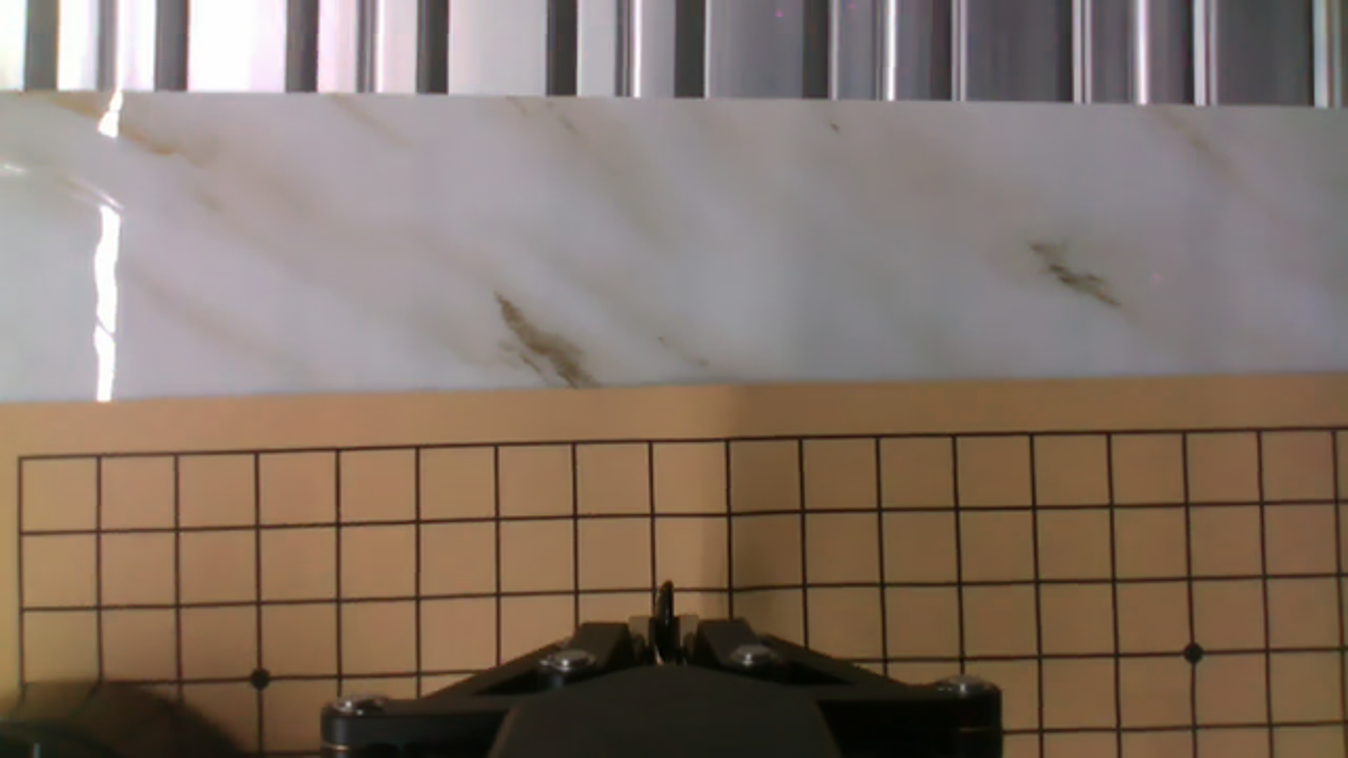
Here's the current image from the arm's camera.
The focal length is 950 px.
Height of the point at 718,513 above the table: 0.0 inches
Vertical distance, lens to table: 11.5 inches
